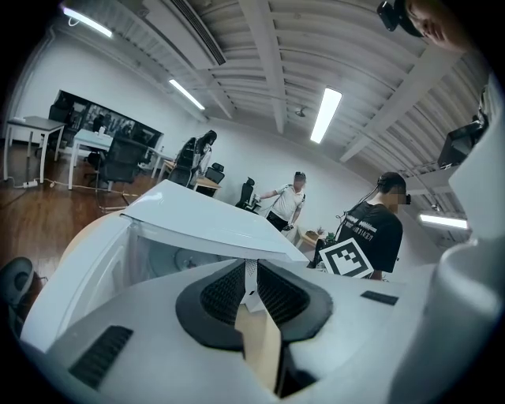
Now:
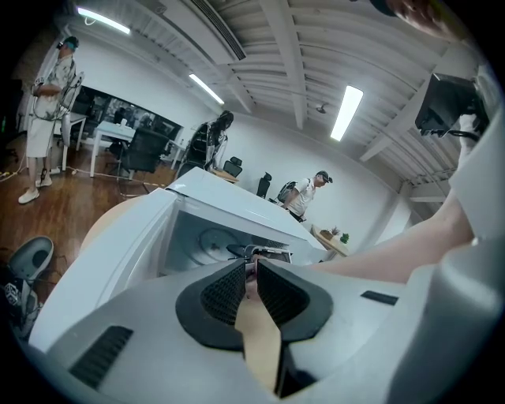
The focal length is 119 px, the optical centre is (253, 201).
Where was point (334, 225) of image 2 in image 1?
[318, 225]
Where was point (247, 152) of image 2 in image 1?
[228, 157]
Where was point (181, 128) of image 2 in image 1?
[161, 135]
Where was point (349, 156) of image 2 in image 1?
[329, 157]
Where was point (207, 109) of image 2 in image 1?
[187, 115]
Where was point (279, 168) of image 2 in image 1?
[261, 172]
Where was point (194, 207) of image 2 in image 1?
[152, 232]
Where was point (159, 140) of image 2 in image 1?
[137, 149]
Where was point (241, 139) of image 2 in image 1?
[222, 144]
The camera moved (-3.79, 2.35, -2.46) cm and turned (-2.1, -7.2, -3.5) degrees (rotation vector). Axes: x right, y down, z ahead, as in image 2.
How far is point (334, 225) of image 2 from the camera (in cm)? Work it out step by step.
Match in image 1: (318, 225)
Lens distortion: too large to triangulate
Depth by eye ≈ 252.5 cm
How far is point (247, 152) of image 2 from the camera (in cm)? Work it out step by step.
Match in image 1: (228, 157)
Lens distortion: small
With the camera's turn undone = (228, 157) rotated by (2.1, 7.2, 3.5) degrees = (246, 152)
Disparity in x = 246 - 247 = -1 px, too small to triangulate
Depth by eye ≈ 330.2 cm
